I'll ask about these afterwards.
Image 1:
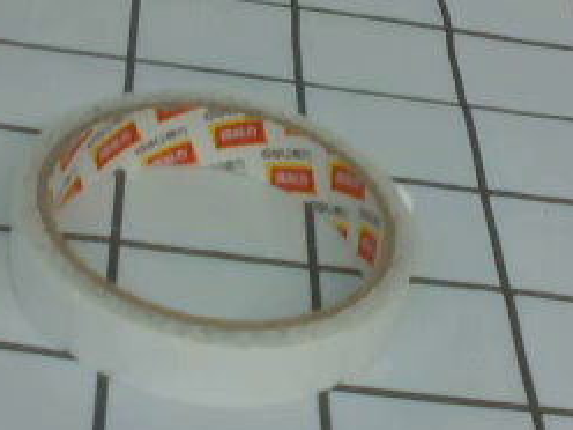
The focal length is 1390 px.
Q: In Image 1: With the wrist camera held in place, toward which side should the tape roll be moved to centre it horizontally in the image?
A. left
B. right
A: B. right
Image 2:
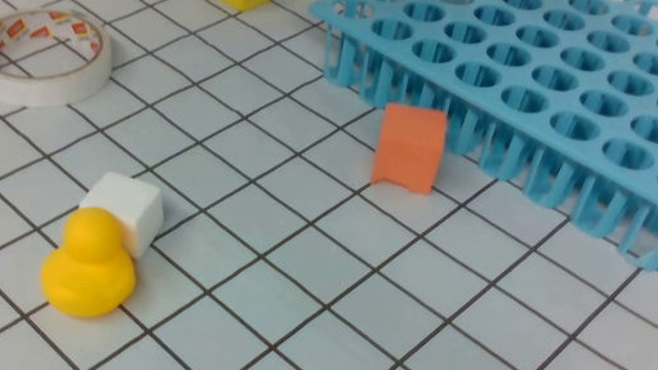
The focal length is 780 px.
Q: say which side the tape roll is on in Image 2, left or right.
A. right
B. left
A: B. left
